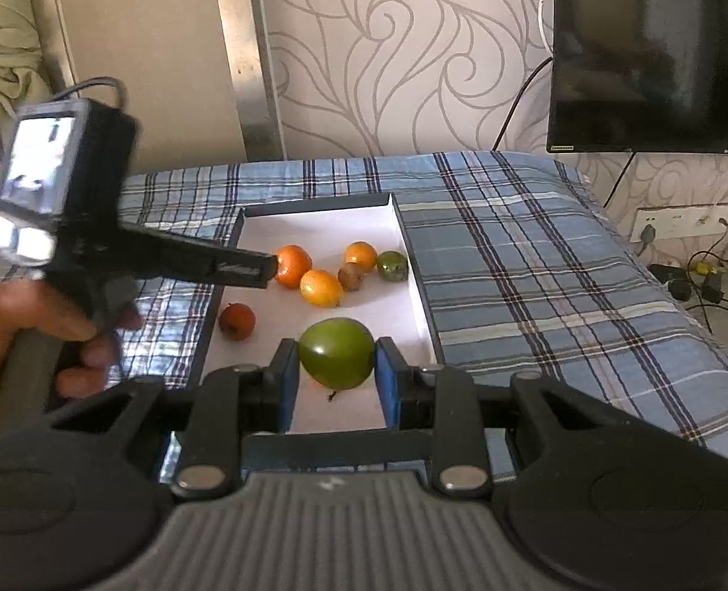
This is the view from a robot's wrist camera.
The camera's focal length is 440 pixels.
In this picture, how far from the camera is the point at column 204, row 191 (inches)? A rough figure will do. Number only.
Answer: 23
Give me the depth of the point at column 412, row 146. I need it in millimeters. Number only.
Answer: 753
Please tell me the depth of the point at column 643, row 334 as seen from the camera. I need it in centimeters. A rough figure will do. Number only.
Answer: 34
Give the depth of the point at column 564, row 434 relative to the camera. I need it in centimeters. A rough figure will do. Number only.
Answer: 7
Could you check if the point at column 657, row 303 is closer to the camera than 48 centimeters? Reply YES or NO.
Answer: YES
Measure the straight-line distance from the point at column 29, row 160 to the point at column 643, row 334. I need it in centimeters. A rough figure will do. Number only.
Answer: 45
